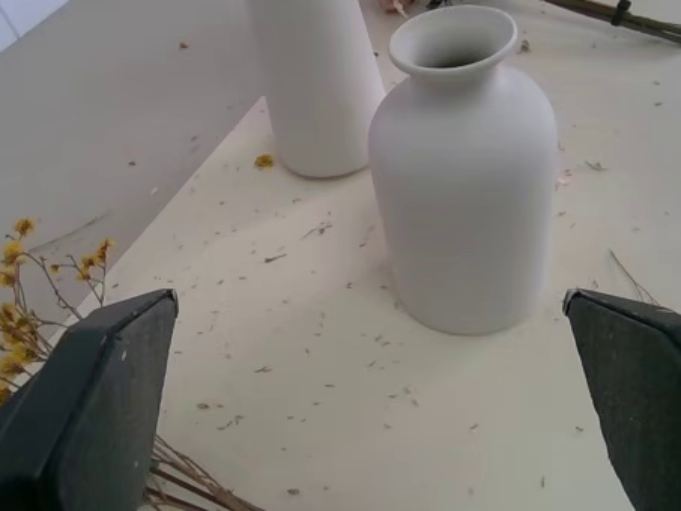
How much distance separates the camera from the spot at <477, 466>?
=> The range from the camera to the spot at <477, 466> is 24.8cm.
Camera-to-spot at <166, 163> range?
=> Along the camera's viewing axis, the spot at <166, 163> is 44.2cm out.
Report the depth value at the spot at <499, 208>.
=> In this image, the depth of the spot at <499, 208> is roughly 23.4cm.
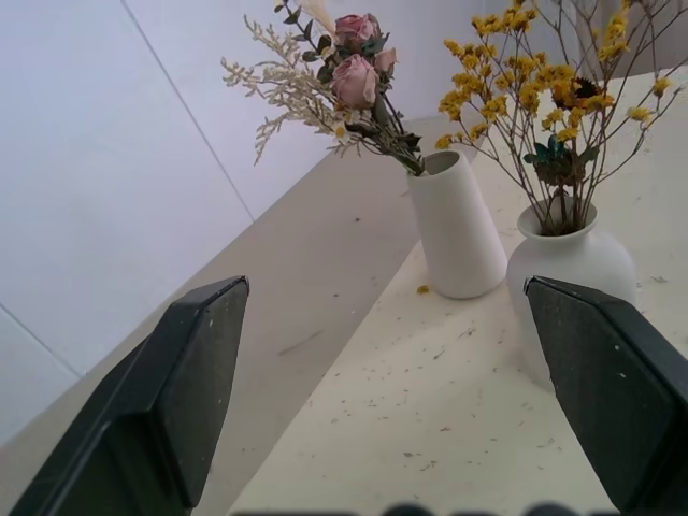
How much distance separates the camera from the spot at <129, 195>?
=> The range from the camera to the spot at <129, 195> is 63.9cm.
Camera-to-spot at <334, 55> range?
=> Along the camera's viewing axis, the spot at <334, 55> is 33.2cm out.
Report the depth value at the spot at <108, 337>.
=> In this image, the depth of the spot at <108, 337> is roughly 61.9cm.
